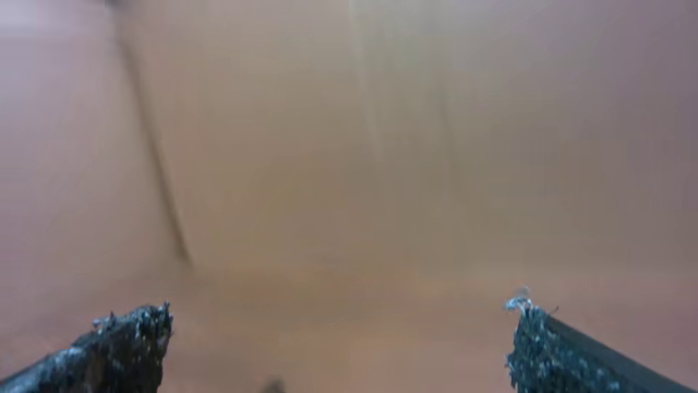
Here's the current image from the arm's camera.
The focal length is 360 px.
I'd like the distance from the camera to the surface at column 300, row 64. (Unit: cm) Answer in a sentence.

Looking through the camera, the surface at column 300, row 64 is about 73.0 centimetres away.

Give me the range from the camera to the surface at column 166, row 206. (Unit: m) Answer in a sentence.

The surface at column 166, row 206 appears at a camera distance of 1.039 metres.

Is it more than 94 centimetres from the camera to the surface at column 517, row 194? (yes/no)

No

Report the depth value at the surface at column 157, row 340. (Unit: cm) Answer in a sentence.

The estimated depth of the surface at column 157, row 340 from the camera is 8.9 centimetres.

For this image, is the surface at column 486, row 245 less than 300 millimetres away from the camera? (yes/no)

No

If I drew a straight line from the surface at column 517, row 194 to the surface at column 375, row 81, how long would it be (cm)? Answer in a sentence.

The distance from the surface at column 517, row 194 to the surface at column 375, row 81 is 31.9 centimetres.

